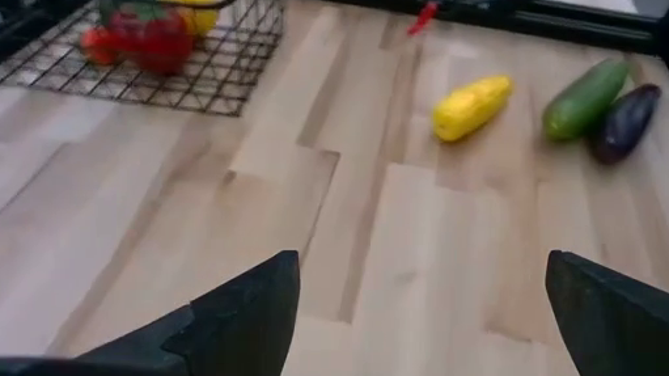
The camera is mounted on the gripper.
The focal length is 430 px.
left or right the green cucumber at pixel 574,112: right
